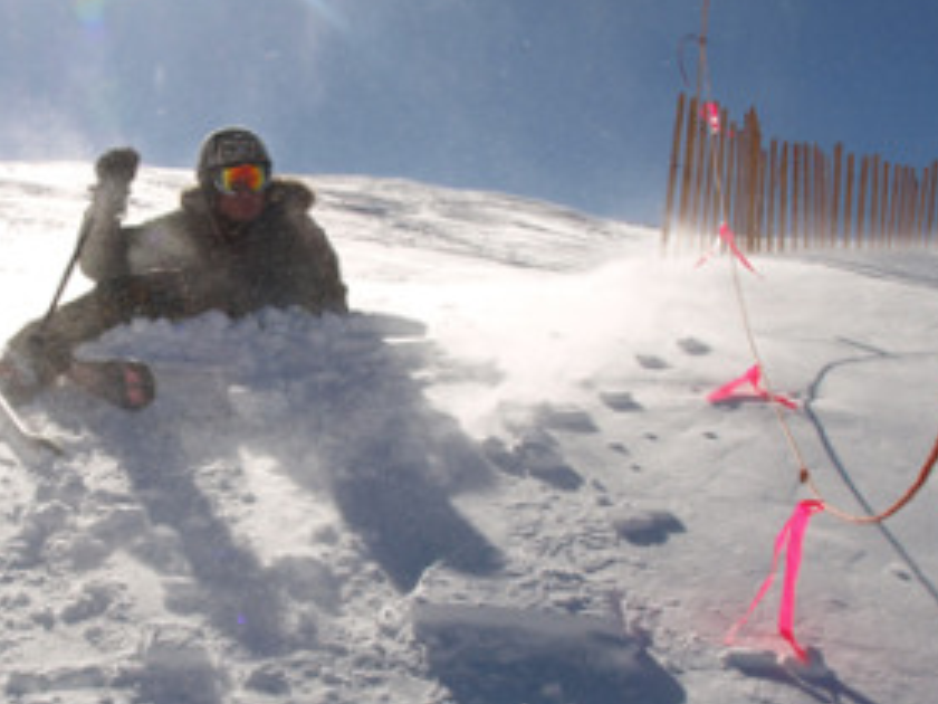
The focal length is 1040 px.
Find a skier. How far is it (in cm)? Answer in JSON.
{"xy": [179, 266], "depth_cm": 281.3}
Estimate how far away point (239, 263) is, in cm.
286.9
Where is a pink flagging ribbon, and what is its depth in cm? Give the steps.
Pixel: (792, 574)
Opposite edges: (782, 635), (802, 501)
Size in pixels = √((802 - 782)² + (635 - 501)²) = 135 px
Real size ≈ 20.8 cm
Distance = focal length × real size / size in pixels = 1040 × 20.8 / 135 = 160.2 cm
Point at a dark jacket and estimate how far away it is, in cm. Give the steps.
Pixel: (229, 253)
Opposite edges: (85, 246), (336, 259)
Size in pixels = √((336 - 85)² + (259 - 246)²) = 251 px
Real size ≈ 69.3 cm
Distance = focal length × real size / size in pixels = 1040 × 69.3 / 251 = 287.1 cm
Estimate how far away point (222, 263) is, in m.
2.86
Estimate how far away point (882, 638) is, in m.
1.51
